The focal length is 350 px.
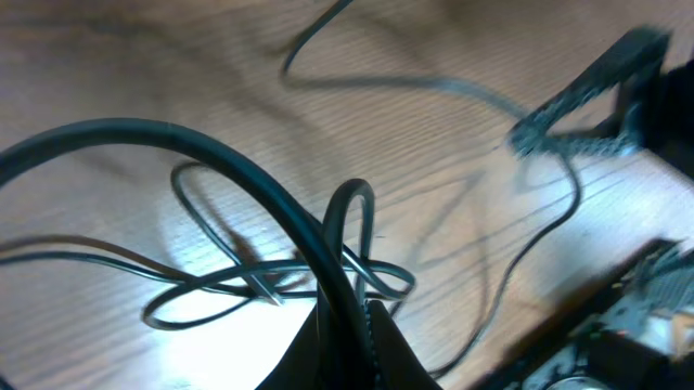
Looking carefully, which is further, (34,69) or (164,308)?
(164,308)

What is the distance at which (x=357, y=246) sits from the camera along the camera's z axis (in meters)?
0.279

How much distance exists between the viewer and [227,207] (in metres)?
0.236

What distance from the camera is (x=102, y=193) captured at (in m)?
0.206

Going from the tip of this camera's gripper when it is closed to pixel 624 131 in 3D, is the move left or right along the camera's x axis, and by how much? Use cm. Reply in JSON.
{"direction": "right", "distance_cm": 14.9}

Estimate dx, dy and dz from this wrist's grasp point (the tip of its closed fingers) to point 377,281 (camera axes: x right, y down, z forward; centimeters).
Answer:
(2.4, 3.5, 18.7)

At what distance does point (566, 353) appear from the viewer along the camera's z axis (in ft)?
1.203

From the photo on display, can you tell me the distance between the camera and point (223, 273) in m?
0.240

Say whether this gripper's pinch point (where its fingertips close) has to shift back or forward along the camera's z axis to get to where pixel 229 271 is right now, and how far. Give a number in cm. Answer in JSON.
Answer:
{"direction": "forward", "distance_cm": 14.6}

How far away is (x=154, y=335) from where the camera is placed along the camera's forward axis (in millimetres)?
227

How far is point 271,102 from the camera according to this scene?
0.787 ft

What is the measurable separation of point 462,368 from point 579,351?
0.133m

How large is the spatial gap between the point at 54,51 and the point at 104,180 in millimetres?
73

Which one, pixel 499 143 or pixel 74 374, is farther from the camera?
pixel 499 143

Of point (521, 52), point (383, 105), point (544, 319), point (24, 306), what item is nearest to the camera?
point (24, 306)

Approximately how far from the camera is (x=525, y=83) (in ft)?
1.098

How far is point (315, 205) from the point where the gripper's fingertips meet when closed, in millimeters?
170

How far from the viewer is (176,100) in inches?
8.52

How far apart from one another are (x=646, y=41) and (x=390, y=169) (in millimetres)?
169

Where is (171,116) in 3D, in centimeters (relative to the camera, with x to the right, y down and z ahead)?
(-11.0, -4.9, 21.6)

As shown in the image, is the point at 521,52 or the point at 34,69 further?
the point at 521,52

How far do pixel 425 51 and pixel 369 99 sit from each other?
66mm

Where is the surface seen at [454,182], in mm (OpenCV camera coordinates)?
(93, -11, 313)

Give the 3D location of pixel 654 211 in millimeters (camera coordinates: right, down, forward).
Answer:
(396, 21, 453)

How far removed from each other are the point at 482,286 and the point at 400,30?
0.244m

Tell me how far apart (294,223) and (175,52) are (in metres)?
0.189

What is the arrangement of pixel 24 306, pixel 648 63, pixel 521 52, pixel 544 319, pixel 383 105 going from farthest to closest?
pixel 544 319
pixel 521 52
pixel 383 105
pixel 24 306
pixel 648 63
